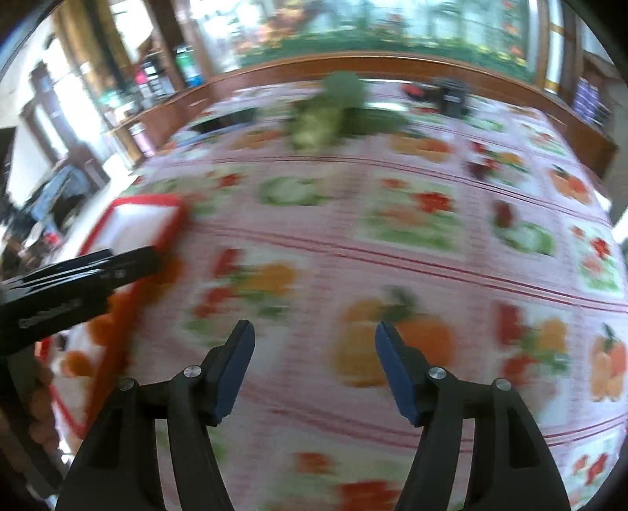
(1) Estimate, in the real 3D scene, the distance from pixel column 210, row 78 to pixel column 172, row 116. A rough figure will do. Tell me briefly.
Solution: That's roughly 320 mm.
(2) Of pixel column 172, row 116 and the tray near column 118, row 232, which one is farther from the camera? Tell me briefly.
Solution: Pixel column 172, row 116, it's more distant.
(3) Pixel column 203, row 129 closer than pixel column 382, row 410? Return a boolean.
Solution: false
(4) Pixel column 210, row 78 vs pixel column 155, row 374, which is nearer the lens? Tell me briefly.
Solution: Pixel column 155, row 374, I think.
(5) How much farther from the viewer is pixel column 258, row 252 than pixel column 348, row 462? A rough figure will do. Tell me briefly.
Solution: By about 99 mm.
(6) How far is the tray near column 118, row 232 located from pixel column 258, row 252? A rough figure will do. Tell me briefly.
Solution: Around 261 mm, point to point.
